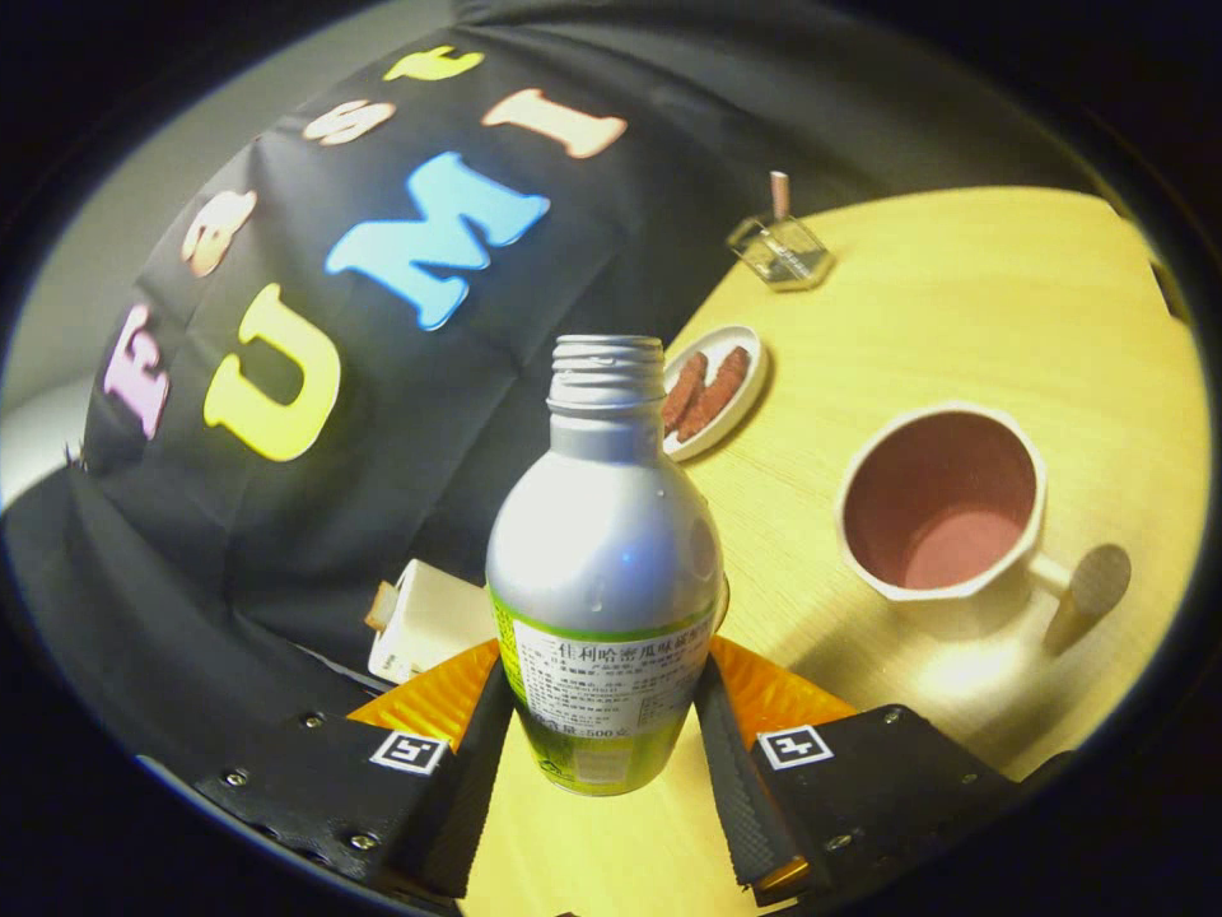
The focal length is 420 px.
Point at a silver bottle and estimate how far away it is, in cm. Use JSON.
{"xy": [605, 561], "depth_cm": 8.5}
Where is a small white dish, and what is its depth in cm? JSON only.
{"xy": [718, 389], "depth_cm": 44.8}
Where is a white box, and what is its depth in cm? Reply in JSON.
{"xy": [425, 618], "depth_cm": 40.8}
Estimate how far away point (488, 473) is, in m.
0.70
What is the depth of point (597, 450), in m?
0.09
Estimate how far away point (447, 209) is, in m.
0.56
